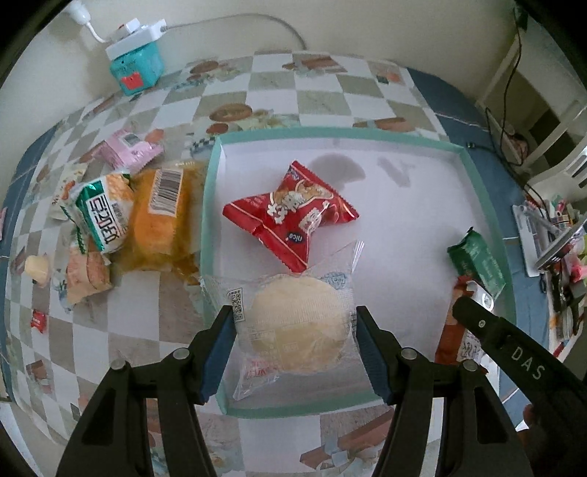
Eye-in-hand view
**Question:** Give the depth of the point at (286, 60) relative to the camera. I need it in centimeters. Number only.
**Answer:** 27.4

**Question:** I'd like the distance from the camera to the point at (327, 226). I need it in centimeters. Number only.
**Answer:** 18.8

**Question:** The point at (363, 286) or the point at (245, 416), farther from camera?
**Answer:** point at (363, 286)

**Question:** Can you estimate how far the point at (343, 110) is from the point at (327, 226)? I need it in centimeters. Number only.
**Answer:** 16.6

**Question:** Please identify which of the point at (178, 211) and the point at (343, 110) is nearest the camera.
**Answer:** point at (178, 211)

